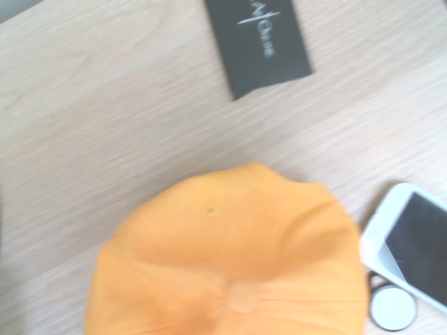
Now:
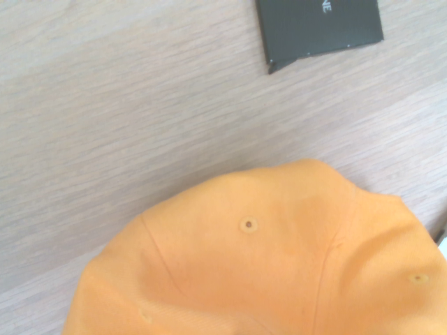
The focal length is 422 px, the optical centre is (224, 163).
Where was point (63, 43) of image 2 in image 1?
[84, 87]
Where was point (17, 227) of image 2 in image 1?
[59, 221]
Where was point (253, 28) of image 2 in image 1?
[220, 69]
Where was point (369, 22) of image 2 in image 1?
[304, 60]
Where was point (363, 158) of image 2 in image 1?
[307, 158]
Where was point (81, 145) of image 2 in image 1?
[101, 159]
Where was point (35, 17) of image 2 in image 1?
[63, 69]
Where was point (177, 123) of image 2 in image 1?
[170, 139]
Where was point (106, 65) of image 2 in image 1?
[116, 101]
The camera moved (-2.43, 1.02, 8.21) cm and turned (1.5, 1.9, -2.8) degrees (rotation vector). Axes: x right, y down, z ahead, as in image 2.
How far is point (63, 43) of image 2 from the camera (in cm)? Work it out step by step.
Same point in image 1: (84, 87)
Lens distortion: small
Corrected for the turn = (84, 87) rotated by (-1.5, -1.9, 2.8) degrees = (73, 90)
Shift in y = 90 - 43 = 47 px
Pixels from centre = 90 - 163 = -73 px
Depth = (focal length · move down - pixels from centre · move ahead) / shift = (422 · 1.02 - (-73) · 8.21) / 47 = (430.44 - (-599.33)) / 47 = 1029.77 / 47 = 21.9 cm
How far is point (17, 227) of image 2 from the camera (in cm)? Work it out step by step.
Same point in image 1: (59, 221)
Lens distortion: small
Corrected for the turn = (59, 221) rotated by (-1.5, -1.9, 2.8) degrees = (39, 225)
Shift in x = 39 - 17 = 22 px
Pixels from centre = 39 - 224 = -185 px
Depth = (focal length · move right - pixels from centre · move ahead) / shift = (422 · (-2.43) - (-185) · 8.21) / 22 = (-1025.46 - (-1518.85)) / 22 = 493.39 / 22 = 22.4 cm
